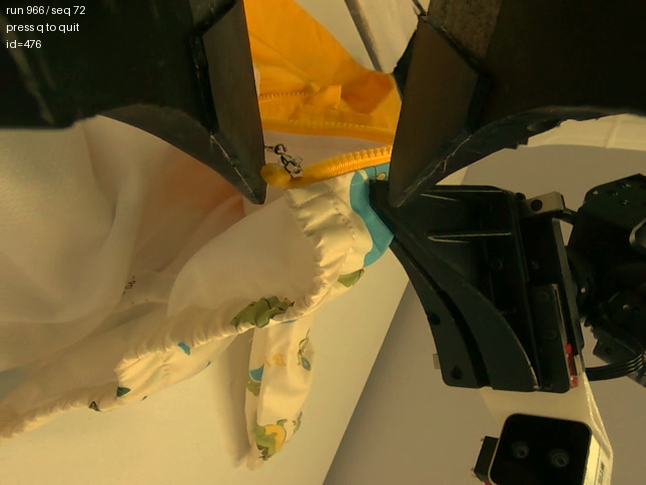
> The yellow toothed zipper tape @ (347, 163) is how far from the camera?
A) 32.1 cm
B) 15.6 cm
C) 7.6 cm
B
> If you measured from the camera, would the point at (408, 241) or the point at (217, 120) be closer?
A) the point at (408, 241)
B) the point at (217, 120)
B
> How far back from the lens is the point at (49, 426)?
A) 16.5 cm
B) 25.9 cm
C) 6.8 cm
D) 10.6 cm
B
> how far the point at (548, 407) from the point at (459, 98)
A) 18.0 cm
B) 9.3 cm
A
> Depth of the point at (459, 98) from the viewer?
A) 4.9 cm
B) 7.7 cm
B
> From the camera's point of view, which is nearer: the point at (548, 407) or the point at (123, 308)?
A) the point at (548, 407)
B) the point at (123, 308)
A
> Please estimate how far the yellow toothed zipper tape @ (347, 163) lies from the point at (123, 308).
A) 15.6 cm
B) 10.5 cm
A
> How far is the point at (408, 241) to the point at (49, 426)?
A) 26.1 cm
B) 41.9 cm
A
